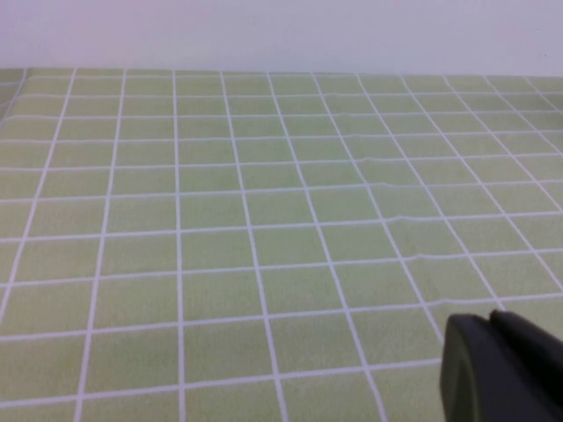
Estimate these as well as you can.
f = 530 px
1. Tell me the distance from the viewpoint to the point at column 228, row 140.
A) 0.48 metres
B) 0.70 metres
A)
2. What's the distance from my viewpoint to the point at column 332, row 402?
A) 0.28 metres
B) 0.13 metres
A)
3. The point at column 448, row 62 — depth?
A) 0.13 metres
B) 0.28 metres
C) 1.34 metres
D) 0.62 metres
D)
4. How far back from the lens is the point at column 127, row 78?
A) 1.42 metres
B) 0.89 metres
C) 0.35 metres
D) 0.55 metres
D)
